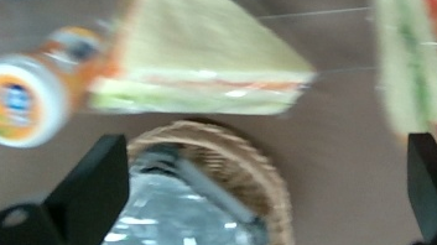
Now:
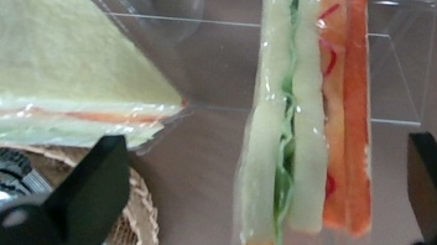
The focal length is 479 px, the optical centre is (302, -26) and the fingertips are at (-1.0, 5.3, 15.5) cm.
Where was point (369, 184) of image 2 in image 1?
out of view
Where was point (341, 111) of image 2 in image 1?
out of view
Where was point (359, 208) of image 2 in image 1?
out of view
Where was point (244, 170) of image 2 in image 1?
[390, 89]
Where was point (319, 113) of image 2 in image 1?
[435, 44]
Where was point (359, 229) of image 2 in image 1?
out of view
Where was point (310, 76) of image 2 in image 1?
[422, 19]
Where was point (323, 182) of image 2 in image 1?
out of view
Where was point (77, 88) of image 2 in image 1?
[245, 63]
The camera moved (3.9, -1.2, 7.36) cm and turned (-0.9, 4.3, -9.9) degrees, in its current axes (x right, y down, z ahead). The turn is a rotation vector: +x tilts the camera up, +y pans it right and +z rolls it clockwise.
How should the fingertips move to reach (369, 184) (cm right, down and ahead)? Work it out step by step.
Match in image 1: out of view, so can't triangulate
Depth ≈ 19.0 cm
Right of the camera = (x - centre x) · depth / focal length = (369 - 302) · 19.0 / 479 = 2.7 cm
Down from the camera = (y - centre y) · depth / focal length = (184 - (-26)) · 19.0 / 479 = 8.3 cm
From the fingertips = (right, down, depth) - fingertips = (2.7, 8.3, 19.0) - (-1.0, 5.3, 15.5) = (3.7, 3.0, 3.5) cm
Between the fingers? no
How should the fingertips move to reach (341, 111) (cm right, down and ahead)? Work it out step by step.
Match in image 1: out of view, so can't triangulate
Depth ≈ 19.9 cm
Right of the camera = (x - centre x) · depth / focal length = (341 - 302) · 19.9 / 479 = 1.6 cm
Down from the camera = (y - centre y) · depth / focal length = (111 - (-26)) · 19.9 / 479 = 5.7 cm
From the fingertips = (right, down, depth) - fingertips = (1.6, 5.7, 19.9) - (-1.0, 5.3, 15.5) = (2.6, 0.4, 4.4) cm
Between the fingers? no
